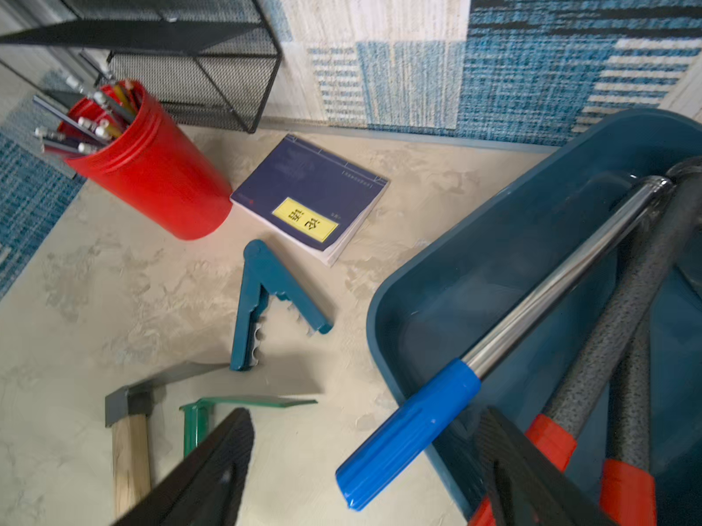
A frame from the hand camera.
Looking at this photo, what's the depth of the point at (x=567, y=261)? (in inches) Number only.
9.1
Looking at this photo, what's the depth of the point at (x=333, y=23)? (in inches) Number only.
13.8
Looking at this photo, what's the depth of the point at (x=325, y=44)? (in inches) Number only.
14.8
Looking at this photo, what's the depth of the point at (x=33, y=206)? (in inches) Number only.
20.8
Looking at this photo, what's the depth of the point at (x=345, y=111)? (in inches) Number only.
17.7
